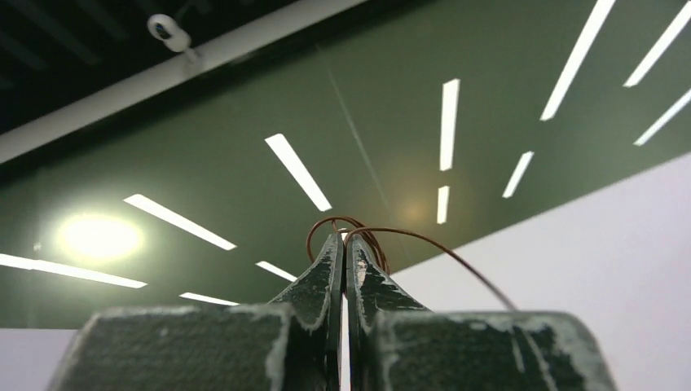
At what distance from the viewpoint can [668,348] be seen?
628 millimetres

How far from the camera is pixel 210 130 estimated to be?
1156 mm

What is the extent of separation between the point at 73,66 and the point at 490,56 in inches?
50.46

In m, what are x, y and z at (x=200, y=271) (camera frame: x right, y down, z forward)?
(-0.470, 0.235, 1.097)

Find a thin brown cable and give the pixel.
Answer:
(423, 239)

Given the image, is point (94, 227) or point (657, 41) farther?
point (94, 227)

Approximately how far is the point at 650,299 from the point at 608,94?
0.572 meters

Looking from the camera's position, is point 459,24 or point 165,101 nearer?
point 459,24

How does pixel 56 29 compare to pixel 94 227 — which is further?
pixel 94 227

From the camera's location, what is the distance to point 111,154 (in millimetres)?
1186

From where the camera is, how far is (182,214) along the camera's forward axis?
3.678 feet

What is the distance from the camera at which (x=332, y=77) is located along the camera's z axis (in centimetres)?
112.3

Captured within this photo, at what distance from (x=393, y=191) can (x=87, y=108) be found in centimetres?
107.6

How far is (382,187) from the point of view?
1053 millimetres

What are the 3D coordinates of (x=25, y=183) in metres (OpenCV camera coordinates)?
(-1.142, -0.046, 1.223)

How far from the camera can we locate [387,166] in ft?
3.468

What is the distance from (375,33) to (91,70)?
91.8 cm

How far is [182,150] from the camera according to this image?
115.6 cm
